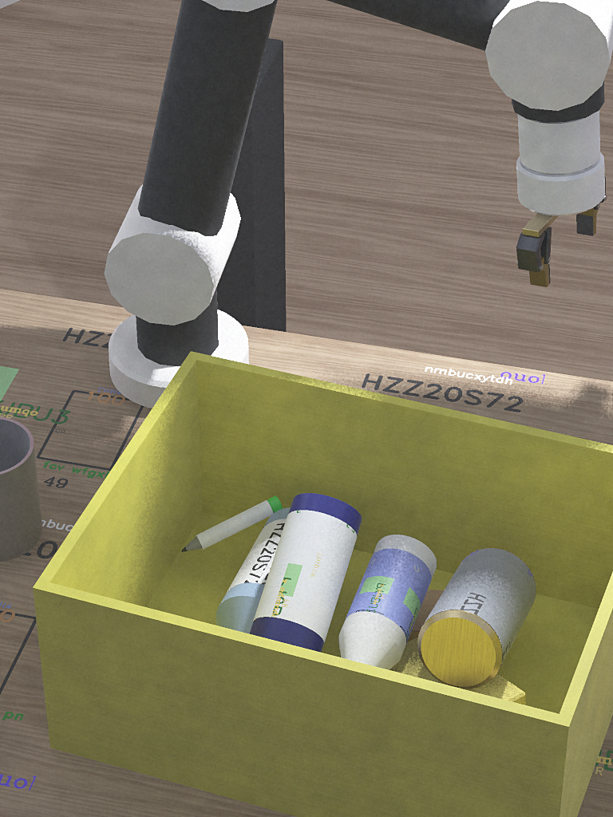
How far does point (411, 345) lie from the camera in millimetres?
3571

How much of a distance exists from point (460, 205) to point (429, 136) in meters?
0.23

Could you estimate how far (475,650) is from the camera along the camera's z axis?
1.66 m

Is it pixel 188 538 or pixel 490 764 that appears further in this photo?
pixel 188 538

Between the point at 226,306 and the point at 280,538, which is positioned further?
the point at 226,306

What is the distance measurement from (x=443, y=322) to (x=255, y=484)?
1.77 metres

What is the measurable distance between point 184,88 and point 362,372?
364 mm

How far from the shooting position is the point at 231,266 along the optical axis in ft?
10.01

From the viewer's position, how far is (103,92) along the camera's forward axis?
13.734 feet

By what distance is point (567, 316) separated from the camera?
3631 mm

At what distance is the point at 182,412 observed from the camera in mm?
1810

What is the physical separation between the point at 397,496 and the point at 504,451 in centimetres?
11.4

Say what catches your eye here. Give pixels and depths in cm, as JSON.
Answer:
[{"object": "marker", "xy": [235, 524], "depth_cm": 182.7}]

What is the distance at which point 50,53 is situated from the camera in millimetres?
4303

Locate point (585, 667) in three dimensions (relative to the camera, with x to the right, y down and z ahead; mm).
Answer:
(194, 180, 1542)

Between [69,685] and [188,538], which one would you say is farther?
[188,538]

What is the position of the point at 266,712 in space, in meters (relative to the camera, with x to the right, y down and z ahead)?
(-0.028, 0.220, 1.598)

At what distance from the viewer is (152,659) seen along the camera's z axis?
1.61m
